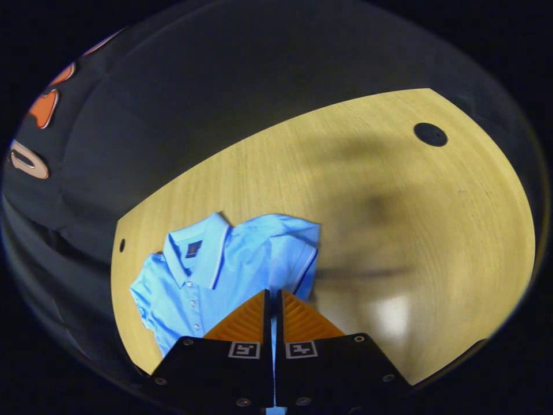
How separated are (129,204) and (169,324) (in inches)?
16.77

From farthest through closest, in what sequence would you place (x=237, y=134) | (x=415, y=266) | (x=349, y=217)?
(x=237, y=134)
(x=349, y=217)
(x=415, y=266)

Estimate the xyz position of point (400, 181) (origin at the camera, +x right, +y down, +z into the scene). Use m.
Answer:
(0.135, -0.033, 0.168)

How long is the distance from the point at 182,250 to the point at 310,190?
0.231 m

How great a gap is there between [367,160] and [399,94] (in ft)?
0.610

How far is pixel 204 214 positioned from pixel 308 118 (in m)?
0.246

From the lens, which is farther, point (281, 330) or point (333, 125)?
point (333, 125)

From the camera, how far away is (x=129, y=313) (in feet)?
0.926

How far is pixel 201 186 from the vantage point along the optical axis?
0.319 metres

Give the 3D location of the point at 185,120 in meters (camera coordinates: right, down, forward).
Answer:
(-0.142, -0.157, 0.237)

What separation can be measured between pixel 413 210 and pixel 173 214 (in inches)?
15.19

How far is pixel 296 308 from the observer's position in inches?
4.16

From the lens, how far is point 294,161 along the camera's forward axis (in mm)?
245

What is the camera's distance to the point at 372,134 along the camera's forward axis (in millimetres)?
204

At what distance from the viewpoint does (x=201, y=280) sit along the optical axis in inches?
8.83

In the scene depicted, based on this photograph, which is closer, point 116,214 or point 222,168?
point 222,168

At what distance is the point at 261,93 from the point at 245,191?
0.549 ft

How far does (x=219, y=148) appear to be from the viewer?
327mm

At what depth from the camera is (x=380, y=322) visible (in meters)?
0.121

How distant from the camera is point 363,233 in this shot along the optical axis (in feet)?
0.551

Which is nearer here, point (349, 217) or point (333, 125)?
point (349, 217)

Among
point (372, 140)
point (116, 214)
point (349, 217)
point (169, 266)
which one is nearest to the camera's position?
point (349, 217)

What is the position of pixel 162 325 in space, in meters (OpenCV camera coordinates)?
(-0.207, 0.245, 0.223)
